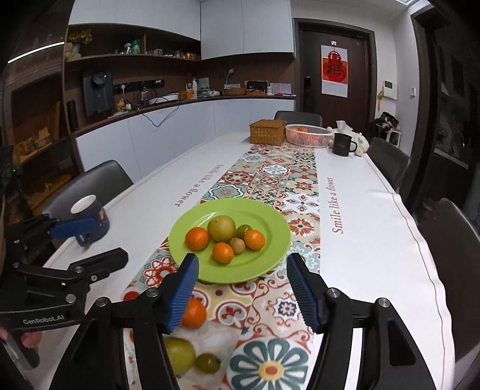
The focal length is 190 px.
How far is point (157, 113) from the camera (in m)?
1.131
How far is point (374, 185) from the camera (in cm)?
51.1
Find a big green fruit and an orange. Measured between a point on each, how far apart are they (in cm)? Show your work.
Big green fruit: at (222, 228), depth ≈ 30.1 cm
Orange: at (254, 238), depth ≈ 29.4 cm
Gap in the image plane ≈ 5.4 cm
Depth gap = 30.1 - 29.4 = 0.7 cm
Distance = √(gap in the image plane² + depth gap²) = √(5.4² + 0.7²) = 5.4 cm
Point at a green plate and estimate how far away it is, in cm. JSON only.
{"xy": [249, 264], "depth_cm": 27.3}
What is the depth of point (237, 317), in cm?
21.3
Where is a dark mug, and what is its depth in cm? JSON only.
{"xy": [342, 141], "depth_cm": 71.4}
